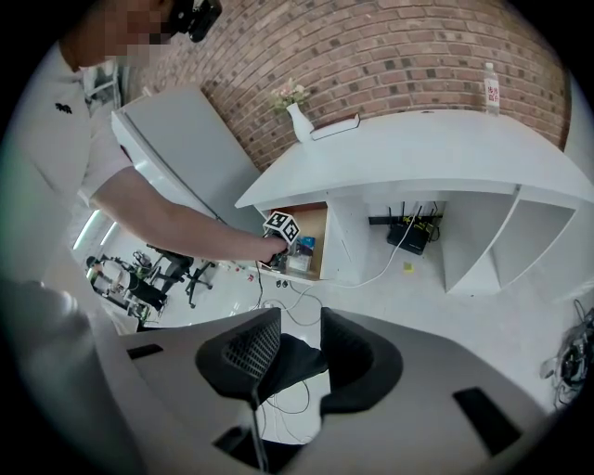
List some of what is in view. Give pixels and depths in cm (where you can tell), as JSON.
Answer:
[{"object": "box", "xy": [305, 245]}, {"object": "white vase", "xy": [300, 119], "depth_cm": 61.6}, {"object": "bottle", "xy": [492, 91]}]

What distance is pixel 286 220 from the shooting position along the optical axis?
1.242ft

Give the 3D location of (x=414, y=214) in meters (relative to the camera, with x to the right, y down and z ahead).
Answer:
(0.836, -0.159, 0.822)

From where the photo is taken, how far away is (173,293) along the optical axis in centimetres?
211.0

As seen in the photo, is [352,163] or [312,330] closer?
[352,163]

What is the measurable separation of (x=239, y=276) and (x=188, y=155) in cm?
128.2

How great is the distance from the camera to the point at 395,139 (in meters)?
0.31

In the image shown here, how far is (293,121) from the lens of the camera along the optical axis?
0.64 meters

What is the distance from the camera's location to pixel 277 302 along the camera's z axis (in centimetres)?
108.0

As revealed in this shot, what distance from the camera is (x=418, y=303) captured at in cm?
60.9

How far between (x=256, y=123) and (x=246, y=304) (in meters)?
1.52

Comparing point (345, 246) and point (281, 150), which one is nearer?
point (345, 246)

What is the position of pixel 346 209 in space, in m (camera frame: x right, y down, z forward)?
(0.201, -0.114, 0.548)

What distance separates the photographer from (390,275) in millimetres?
799

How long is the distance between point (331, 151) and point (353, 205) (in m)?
0.29

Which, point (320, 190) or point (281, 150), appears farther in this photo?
point (281, 150)

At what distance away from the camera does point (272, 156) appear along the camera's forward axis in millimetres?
991

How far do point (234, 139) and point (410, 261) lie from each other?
1.51m
